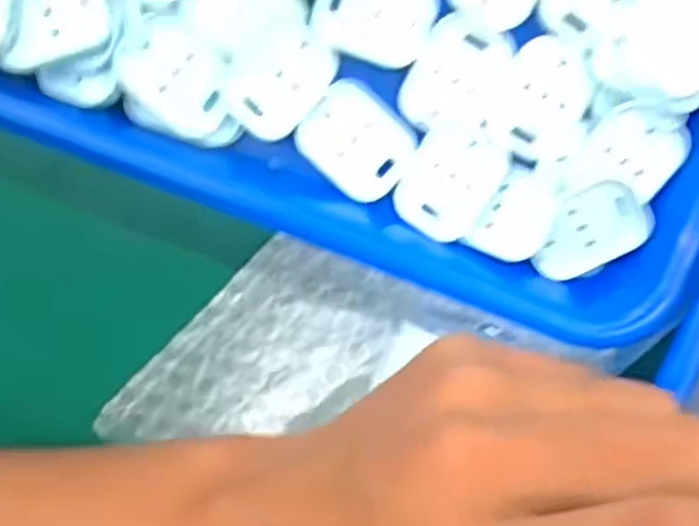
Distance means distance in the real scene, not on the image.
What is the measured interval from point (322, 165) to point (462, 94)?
0.179 ft

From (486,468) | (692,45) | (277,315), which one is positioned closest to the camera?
(486,468)

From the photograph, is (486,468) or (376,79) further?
(376,79)

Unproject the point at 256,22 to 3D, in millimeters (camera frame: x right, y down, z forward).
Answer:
(-31, -81, 244)

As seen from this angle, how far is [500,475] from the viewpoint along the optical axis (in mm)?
142

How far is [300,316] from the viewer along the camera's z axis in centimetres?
26.9

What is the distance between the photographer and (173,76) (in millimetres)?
241

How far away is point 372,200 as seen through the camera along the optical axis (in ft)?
0.834

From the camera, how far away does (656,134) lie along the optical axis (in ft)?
0.783

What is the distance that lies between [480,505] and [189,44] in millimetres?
174

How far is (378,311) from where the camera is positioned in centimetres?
26.8

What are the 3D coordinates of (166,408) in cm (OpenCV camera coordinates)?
(-6.9, 5.5, 27.3)

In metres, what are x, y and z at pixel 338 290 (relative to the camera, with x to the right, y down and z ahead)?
(-0.004, 0.010, 0.268)

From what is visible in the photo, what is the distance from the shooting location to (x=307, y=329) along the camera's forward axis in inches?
10.61

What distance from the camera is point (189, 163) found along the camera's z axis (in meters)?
0.249

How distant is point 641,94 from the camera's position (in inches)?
9.34

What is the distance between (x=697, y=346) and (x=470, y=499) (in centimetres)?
13.4

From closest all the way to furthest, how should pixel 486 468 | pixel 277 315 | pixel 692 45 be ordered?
1. pixel 486 468
2. pixel 692 45
3. pixel 277 315

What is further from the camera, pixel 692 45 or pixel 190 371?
pixel 190 371

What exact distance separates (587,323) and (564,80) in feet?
0.272

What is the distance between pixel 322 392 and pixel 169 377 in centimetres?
5.7

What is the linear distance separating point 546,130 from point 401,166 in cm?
5.1
